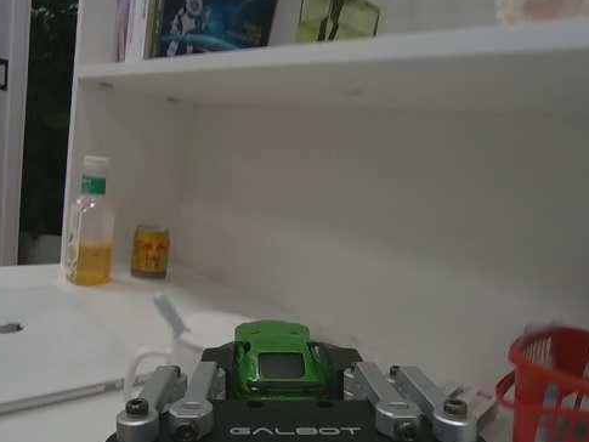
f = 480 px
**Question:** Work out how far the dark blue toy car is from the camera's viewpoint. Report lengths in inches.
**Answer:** not visible

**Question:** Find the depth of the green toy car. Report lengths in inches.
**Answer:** 7.1

